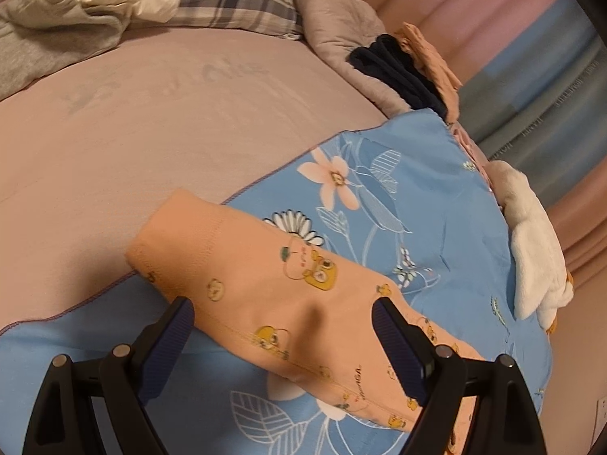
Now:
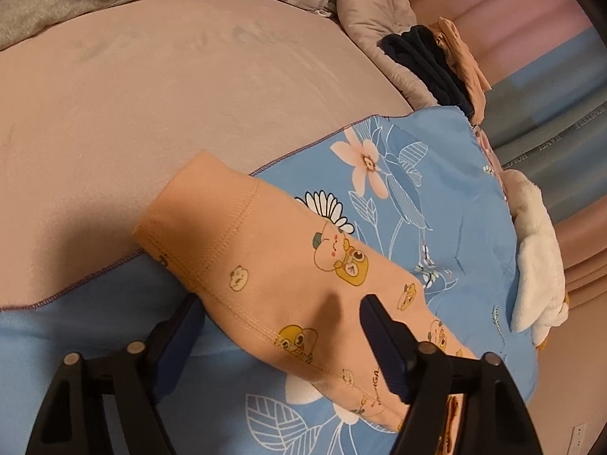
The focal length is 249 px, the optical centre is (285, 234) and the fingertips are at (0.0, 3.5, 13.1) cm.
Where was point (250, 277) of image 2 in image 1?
[226, 288]
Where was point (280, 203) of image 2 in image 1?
[249, 225]
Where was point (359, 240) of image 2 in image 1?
[328, 250]
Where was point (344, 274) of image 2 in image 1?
[313, 280]
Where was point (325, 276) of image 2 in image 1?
[296, 284]
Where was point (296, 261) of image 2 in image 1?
[267, 272]
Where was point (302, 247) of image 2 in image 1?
[272, 260]
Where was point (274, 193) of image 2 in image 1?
[242, 217]
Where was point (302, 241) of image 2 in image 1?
[271, 255]
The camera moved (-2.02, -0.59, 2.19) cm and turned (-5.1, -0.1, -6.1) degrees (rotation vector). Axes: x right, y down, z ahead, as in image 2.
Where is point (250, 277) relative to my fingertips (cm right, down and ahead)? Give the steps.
In image 1: (226, 288)
Lens distortion: too large to triangulate
Estimated depth ≈ 11.8 cm
Right of the camera = (x − centre x) × depth / focal length = (250 − 285) × 11.8 / 249 = -1.7 cm
Down from the camera = (y − centre y) × depth / focal length = (277 − 234) × 11.8 / 249 = 2.0 cm
Offset = (right, down, depth) − fingertips = (-1.7, 2.0, 11.8) − (0.0, 3.5, 13.1) = (-1.7, -1.5, -1.3) cm
Would closing now pinch that exact spot? maybe
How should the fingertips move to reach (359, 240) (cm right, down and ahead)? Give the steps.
In image 1: (328, 250)
Lens distortion: too large to triangulate
Estimated depth ≈ 17.7 cm
Right of the camera ≈ 5.4 cm
Down from the camera ≈ 0.5 cm
Offset = (right, down, depth) − fingertips = (5.4, 0.5, 17.7) − (0.0, 3.5, 13.1) = (5.4, -3.0, 4.6) cm
Would closing now pinch that exact spot? no
